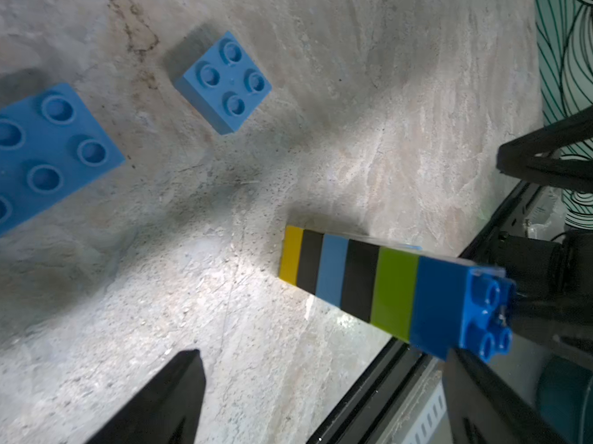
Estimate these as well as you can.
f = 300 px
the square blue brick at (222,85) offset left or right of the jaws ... 0.047 metres to the left
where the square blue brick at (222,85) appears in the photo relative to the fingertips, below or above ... above
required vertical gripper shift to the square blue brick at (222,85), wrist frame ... 0.067 metres up
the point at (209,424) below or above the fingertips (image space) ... below
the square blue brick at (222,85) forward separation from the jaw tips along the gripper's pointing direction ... 0.084 metres
